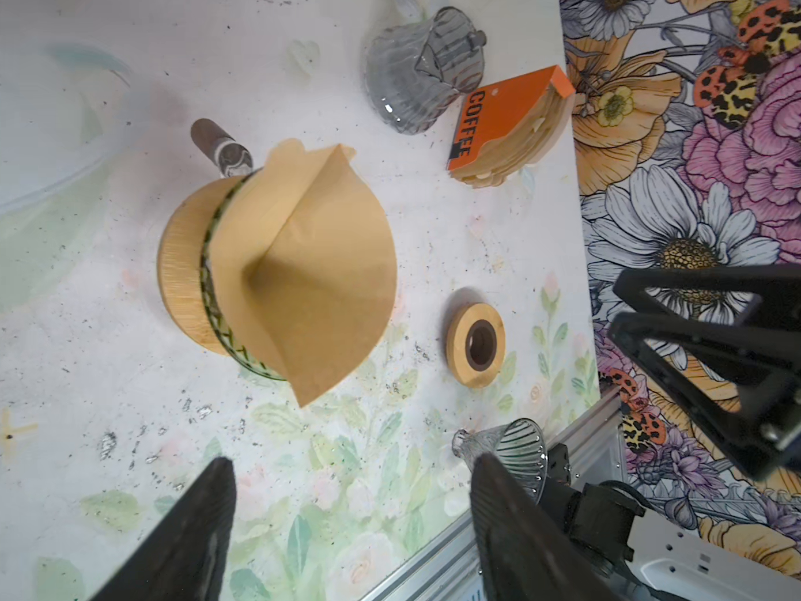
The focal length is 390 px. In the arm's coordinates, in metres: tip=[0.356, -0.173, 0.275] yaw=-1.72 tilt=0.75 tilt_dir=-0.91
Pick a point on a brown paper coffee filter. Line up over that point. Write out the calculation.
Brown paper coffee filter: at (302, 258)
Going straight down, the gripper lands at: (175, 341)
Gap right in the image ≈ 0.038 m
Gap up in the image ≈ 0.056 m
Image right, in the arm's axes = (cos(yaw), sin(yaw)) = (cos(-1.72), sin(-1.72)) = (-0.149, -0.989)
Image up, in the arm's axes = (-sin(yaw), cos(yaw)) = (0.989, -0.149)
Move = gap right × image right + gap up × image up = 0.038 × (-0.149, -0.989) + 0.056 × (0.989, -0.149) = (0.050, -0.046) m
New position = tip + move = (0.356, -0.173) + (0.050, -0.046) = (0.406, -0.219) m
Distance to move = √(0.050² + (-0.046)²) = 0.068 m
Already lined up (within 0.02 m)? 0.068 ≥ 0.02, so no
